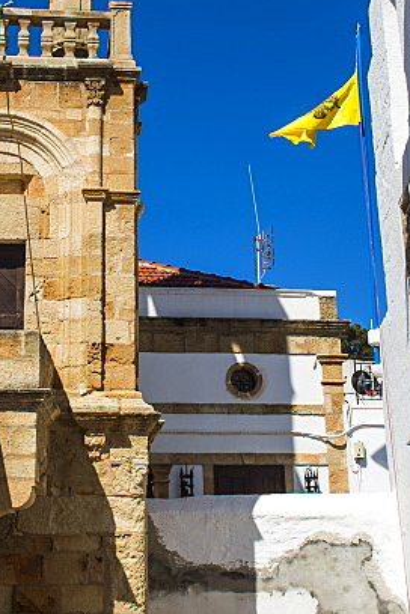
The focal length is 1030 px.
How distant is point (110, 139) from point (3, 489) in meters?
4.27

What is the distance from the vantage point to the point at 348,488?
1566cm

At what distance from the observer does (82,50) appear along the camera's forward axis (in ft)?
37.3

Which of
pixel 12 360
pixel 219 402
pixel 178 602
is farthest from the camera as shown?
pixel 219 402

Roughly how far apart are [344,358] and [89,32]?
287 inches

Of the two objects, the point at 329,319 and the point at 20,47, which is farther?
the point at 329,319

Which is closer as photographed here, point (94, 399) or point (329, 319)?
point (94, 399)

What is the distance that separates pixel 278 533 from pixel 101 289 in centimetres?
315

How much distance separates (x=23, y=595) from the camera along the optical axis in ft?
31.7

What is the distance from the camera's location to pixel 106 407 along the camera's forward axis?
10.0 metres

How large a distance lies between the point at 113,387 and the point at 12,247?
193cm

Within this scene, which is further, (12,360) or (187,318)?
(187,318)

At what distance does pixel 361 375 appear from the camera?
17230 millimetres

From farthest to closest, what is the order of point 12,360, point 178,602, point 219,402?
point 219,402 → point 178,602 → point 12,360

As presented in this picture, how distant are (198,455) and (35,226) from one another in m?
5.61

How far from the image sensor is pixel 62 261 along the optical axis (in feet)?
35.3

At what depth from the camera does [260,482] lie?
15.6m

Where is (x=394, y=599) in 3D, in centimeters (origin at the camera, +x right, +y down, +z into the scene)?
(193, 299, 1094)

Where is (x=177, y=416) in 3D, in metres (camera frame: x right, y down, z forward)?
(-0.42, 1.61, 15.50)

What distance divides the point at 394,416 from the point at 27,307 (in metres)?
4.18

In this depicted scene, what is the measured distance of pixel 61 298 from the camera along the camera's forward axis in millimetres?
10677

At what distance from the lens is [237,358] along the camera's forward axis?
15.9 metres

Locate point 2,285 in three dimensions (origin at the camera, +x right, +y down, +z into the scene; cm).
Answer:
(-216, -24, 1084)
